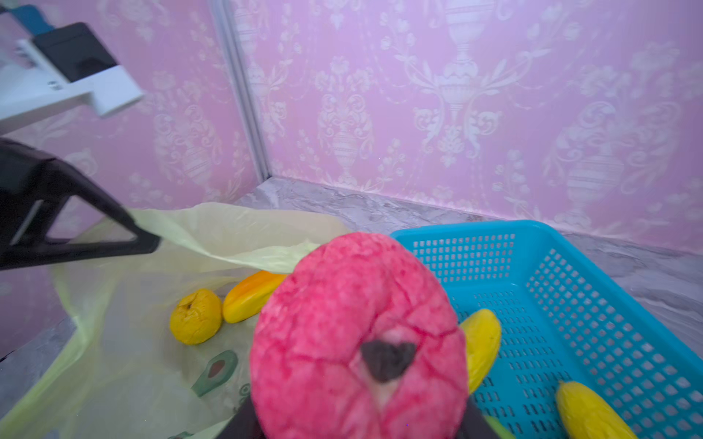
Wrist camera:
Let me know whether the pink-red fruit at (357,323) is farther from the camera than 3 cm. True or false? true
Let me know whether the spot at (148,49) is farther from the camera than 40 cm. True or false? true
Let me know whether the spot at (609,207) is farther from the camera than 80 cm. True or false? false
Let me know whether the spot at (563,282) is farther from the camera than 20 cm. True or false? true
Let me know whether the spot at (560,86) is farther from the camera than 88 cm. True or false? false
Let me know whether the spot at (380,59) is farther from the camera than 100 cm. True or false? false
